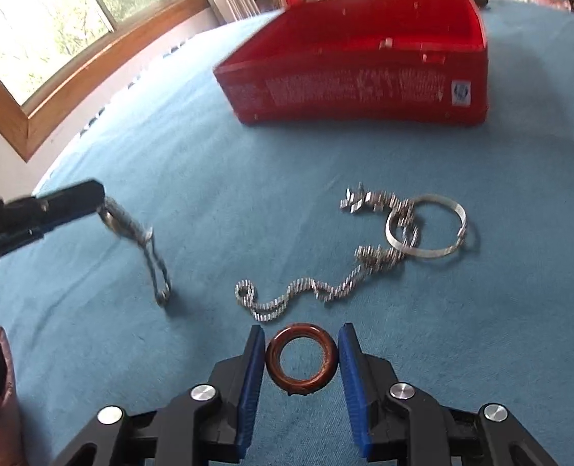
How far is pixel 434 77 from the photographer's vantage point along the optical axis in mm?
195

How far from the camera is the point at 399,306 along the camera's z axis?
154 mm

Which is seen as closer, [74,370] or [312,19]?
[74,370]

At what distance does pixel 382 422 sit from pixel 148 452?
0.200ft

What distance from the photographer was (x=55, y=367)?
219mm

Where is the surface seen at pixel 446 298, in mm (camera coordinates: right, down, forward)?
(83, 33, 146)

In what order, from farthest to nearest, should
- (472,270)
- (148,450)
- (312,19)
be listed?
(312,19) → (472,270) → (148,450)

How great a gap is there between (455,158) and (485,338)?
12.9 cm

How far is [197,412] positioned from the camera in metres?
0.068

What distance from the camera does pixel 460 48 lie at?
16.7 cm

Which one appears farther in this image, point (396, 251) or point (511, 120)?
point (511, 120)

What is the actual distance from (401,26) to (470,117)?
0.774 ft

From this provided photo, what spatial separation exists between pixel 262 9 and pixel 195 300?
2.422 meters

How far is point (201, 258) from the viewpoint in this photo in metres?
0.223

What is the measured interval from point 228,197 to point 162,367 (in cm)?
14.1

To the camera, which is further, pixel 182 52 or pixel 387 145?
pixel 182 52

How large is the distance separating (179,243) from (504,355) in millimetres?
234

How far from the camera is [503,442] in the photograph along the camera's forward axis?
47mm

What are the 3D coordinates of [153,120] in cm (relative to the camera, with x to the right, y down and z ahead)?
(-20.7, -17.6, 43.5)

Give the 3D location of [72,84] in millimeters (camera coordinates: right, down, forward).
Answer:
(-1007, -714, 1096)

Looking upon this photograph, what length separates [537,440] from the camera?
0.280 feet

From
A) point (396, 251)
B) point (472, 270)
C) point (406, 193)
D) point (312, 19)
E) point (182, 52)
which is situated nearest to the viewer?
point (472, 270)

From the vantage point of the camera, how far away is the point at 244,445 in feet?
0.213
